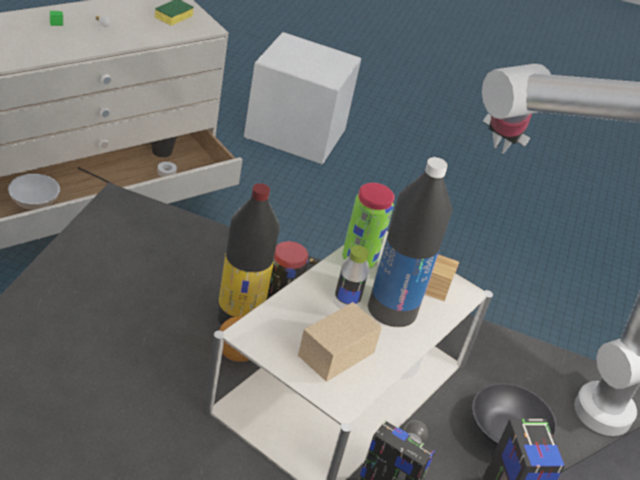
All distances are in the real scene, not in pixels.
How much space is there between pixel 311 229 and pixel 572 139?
51.72 inches

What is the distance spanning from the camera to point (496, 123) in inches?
69.19

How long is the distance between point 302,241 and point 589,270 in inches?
38.11

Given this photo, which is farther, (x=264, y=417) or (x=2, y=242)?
(x=2, y=242)

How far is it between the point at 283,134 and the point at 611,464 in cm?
195.7

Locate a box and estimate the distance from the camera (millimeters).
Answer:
(339, 341), 1501 millimeters

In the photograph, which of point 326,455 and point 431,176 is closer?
point 431,176

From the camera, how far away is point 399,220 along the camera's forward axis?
4.977 ft

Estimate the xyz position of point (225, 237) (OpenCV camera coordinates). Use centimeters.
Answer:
(-19.8, -0.5, 203.8)

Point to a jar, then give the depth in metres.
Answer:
(369,221), 1.661 metres

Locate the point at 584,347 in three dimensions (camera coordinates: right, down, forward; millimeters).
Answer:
(799, 325, 2932)

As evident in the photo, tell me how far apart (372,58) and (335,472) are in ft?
9.247

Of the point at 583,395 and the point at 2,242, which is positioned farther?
the point at 2,242

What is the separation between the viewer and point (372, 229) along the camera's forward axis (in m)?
1.671

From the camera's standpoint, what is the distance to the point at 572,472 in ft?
5.569

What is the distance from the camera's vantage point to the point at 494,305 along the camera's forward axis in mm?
3008

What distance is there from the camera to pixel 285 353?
5.076ft

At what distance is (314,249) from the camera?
306.4 centimetres

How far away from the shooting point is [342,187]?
3.344 metres
